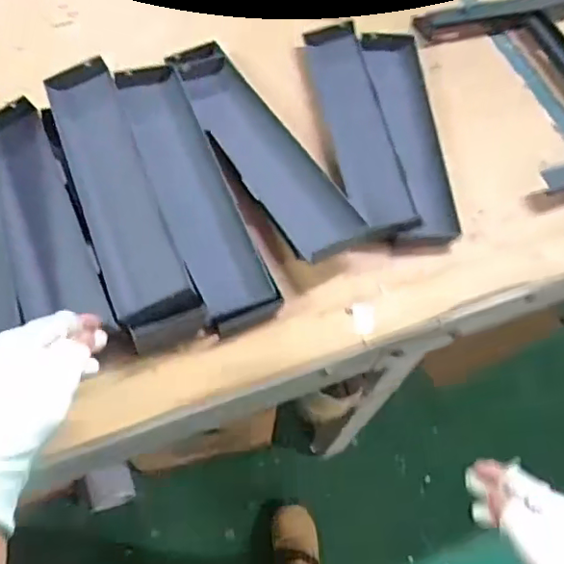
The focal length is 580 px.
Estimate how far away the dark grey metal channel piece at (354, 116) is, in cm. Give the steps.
Edge pixels: (321, 28), (392, 232)
Actual span ≈ 27.6 cm
Apparent span = √((392 − 321)² + (232 − 28)²) = 216 px
Distance = focal length × actual span ÷ apparent span = 580 × 27.6 ÷ 216 = 74.1 cm
